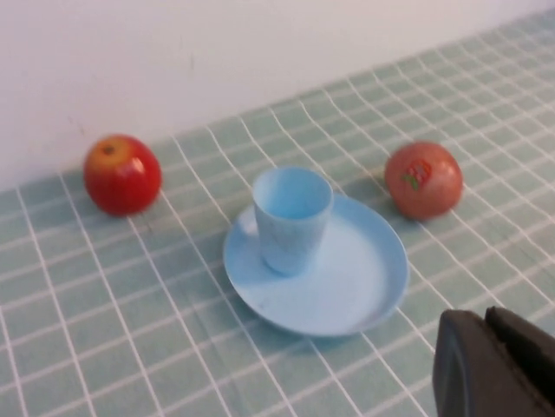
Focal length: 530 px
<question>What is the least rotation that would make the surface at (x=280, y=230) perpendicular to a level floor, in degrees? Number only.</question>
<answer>4</answer>
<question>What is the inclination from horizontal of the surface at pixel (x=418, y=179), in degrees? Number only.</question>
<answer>58</answer>
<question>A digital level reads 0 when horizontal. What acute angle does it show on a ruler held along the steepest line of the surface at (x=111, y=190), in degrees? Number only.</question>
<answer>78</answer>
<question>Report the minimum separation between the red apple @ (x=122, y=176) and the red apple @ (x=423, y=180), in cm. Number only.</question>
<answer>24</answer>
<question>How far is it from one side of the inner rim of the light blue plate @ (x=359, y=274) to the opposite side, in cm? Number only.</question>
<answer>17</answer>
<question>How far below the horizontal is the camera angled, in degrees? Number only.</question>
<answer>45</answer>
